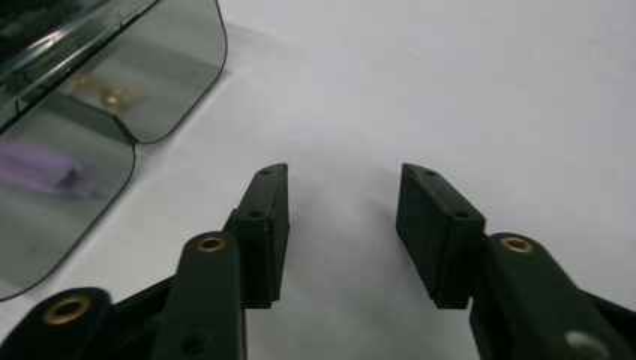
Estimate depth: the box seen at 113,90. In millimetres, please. Close to 97 millimetres.
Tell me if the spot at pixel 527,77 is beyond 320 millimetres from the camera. no
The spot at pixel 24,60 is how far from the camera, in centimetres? It's 7.8 centimetres away.
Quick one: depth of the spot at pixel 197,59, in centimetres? Estimated at 12.6 centimetres.
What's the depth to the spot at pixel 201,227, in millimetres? Roughly 110 millimetres.
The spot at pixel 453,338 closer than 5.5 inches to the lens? yes
